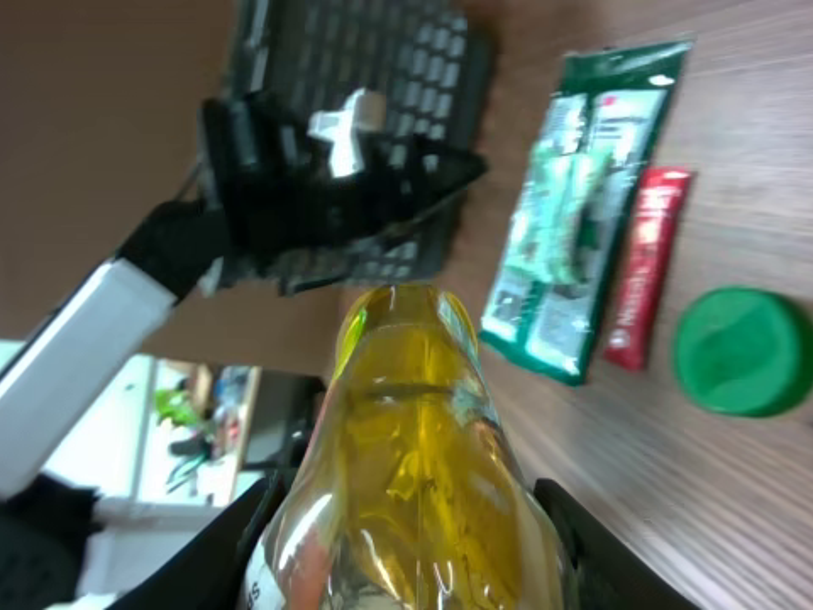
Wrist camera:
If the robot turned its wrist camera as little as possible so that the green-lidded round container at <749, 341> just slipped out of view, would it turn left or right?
left
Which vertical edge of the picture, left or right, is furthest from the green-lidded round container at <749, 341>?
left
